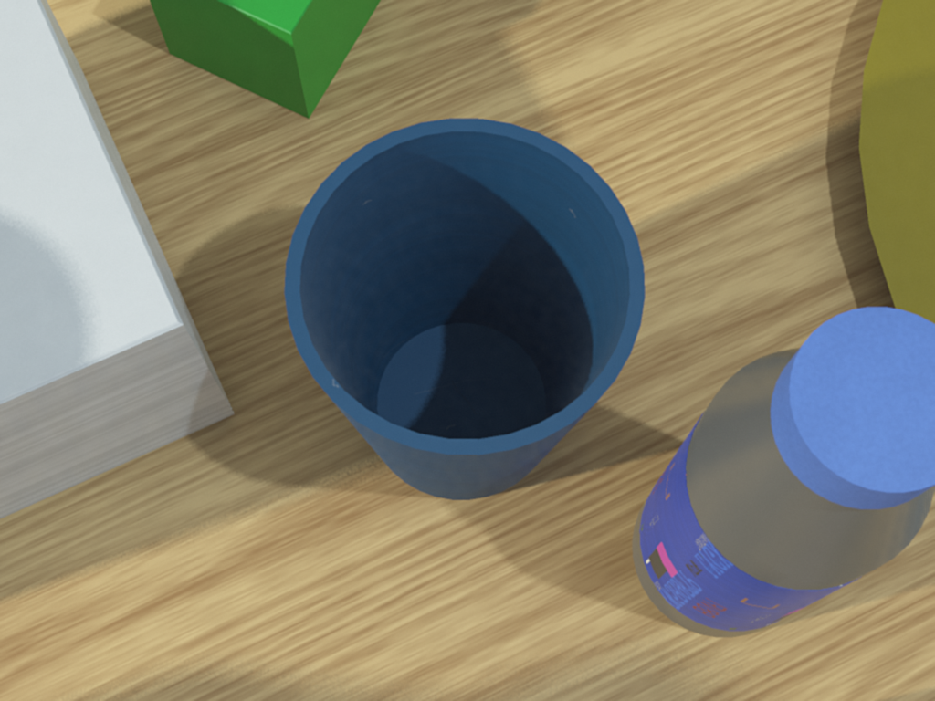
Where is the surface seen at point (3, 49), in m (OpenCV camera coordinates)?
(-0.103, -0.067, 0.301)

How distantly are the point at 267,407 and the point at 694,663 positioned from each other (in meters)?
0.125

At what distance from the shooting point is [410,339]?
0.352 meters

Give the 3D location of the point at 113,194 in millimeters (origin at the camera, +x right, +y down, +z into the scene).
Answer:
(-76, -33, 290)

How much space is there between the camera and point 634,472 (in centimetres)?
34.6

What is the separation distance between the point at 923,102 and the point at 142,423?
222 millimetres

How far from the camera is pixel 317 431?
348 mm

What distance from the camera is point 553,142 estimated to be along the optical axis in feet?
0.896

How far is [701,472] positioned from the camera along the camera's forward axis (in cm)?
24.8

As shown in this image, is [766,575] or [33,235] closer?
[766,575]

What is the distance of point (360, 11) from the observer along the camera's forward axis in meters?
0.375

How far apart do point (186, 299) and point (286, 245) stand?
0.030 metres

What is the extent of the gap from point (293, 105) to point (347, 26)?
0.085 feet

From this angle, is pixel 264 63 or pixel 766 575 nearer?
pixel 766 575

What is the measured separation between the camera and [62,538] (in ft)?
1.112

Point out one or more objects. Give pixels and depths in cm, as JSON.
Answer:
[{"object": "bottle", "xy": [795, 476], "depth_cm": 22.3}]

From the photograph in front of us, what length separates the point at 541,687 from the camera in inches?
12.95

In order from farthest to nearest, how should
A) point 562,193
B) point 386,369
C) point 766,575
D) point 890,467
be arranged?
point 386,369 → point 562,193 → point 766,575 → point 890,467
